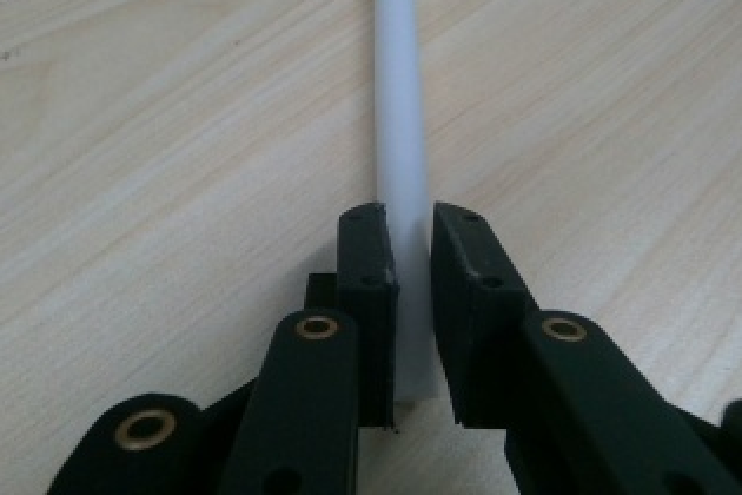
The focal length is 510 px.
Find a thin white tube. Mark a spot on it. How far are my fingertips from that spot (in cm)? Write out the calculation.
Where the fingertips would meet: at (406, 246), depth ~ 11.4 cm
Thin white tube: at (401, 177), depth ~ 11.1 cm
Forward = object depth - fingertip depth = 11.1 - 11.4 = -0.3 cm
Right of the fingertips ~ -0.1 cm
Down from the fingertips ~ -1.5 cm
Distance = sqrt(forward**2 + right**2 + down**2) = sqrt((-0.3)**2 + (-0.1)**2 + (-1.5)**2) = 1.5 cm
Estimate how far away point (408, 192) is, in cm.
10.9
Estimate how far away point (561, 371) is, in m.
0.06
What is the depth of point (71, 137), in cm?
13.6
